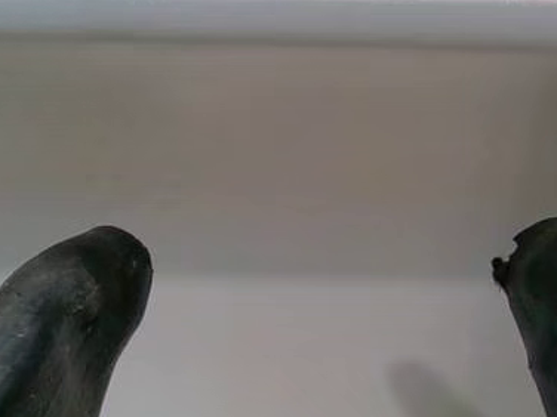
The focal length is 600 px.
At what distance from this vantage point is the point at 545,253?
3.43 inches

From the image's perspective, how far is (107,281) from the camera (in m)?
0.08

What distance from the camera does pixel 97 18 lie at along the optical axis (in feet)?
0.31

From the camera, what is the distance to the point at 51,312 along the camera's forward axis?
0.226ft

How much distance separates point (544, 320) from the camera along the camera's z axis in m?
0.09

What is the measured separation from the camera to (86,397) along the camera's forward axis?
73mm

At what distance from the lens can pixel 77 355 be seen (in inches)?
2.77

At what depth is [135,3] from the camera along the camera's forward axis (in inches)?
3.60

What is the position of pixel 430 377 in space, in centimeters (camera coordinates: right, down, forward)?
(5.0, 5.6, 19.0)

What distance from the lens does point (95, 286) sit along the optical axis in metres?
0.08
